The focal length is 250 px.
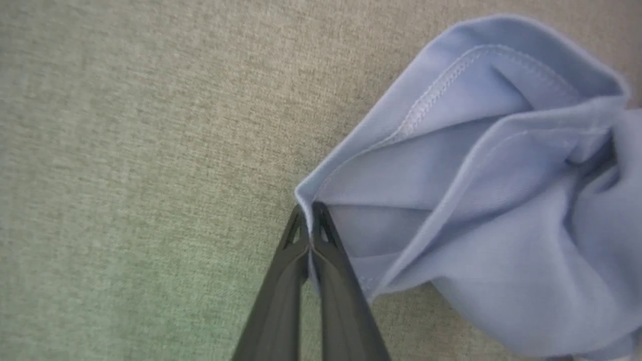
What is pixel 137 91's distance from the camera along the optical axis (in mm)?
92

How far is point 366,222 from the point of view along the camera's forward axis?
0.343 ft

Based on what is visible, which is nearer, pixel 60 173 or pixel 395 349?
pixel 60 173

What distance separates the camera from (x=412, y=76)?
0.104m

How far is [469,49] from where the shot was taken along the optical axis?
110 mm

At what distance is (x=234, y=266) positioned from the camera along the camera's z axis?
0.098m

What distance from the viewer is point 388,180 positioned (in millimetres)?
105

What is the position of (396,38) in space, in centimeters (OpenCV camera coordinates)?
(3.5, -6.2, 11.1)

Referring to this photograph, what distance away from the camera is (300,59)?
0.103 metres

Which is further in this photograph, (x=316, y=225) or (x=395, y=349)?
(x=395, y=349)

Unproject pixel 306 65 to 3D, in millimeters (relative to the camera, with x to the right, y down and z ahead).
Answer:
(-5, -45, 103)

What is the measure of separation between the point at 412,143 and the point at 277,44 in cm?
7.1

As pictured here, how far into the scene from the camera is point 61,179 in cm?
8.7

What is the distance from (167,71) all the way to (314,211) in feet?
0.257

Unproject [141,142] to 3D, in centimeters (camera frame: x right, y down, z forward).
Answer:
(-6.7, -1.2, 9.2)

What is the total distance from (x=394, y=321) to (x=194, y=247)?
3.61 inches

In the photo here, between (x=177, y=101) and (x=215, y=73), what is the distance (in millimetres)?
18

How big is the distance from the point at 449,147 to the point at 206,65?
107mm

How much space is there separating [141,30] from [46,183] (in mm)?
68

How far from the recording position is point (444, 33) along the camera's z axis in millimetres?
106
